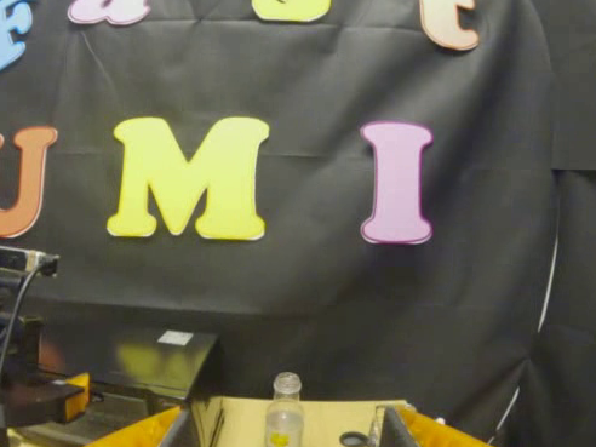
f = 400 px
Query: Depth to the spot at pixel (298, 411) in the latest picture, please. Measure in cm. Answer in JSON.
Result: {"result_cm": 51.8}
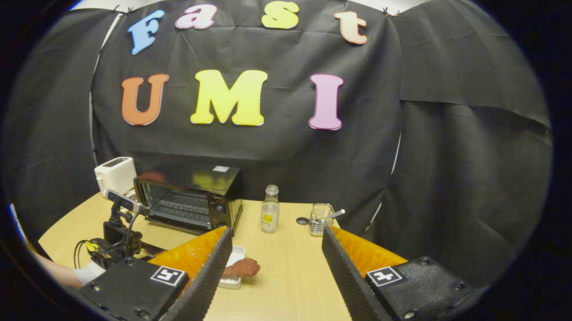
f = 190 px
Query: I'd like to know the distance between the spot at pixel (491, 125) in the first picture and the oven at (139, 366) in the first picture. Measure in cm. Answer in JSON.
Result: {"result_cm": 93.7}
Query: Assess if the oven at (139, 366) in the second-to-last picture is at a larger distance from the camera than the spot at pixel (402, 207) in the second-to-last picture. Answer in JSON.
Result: {"result": false}
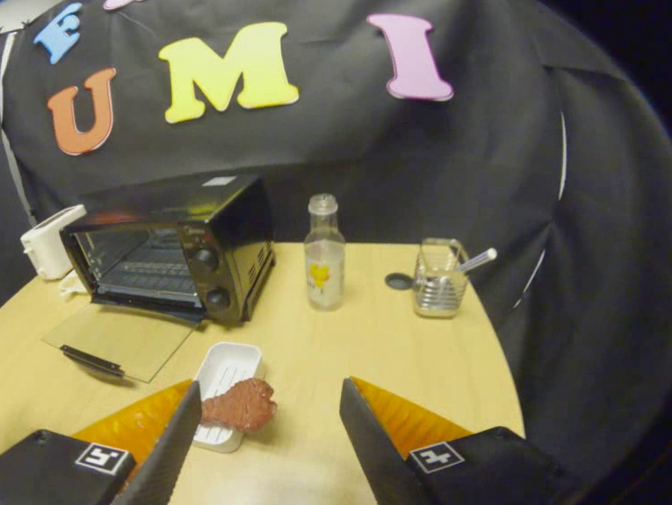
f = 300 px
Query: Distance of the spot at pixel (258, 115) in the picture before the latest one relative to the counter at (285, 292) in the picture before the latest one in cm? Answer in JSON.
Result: {"result_cm": 76.5}
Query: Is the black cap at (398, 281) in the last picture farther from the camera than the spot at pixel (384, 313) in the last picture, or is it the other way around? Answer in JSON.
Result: {"result": "black cap at (398, 281) in the last picture"}
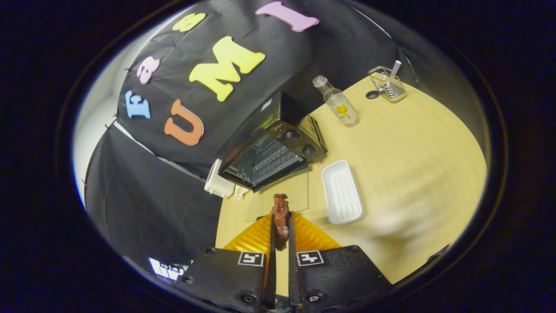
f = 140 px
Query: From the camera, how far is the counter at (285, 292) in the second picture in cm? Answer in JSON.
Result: {"result_cm": 34.6}
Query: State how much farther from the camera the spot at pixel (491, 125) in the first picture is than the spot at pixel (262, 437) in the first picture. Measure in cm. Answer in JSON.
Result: {"result_cm": 23.9}
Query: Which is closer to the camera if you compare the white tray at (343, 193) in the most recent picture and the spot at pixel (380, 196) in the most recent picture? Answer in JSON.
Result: {"result": "spot at pixel (380, 196) in the most recent picture"}
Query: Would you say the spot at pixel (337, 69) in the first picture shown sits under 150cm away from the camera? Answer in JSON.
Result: {"result": true}
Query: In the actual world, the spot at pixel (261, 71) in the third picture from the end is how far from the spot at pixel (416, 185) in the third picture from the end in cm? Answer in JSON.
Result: {"result_cm": 95.9}
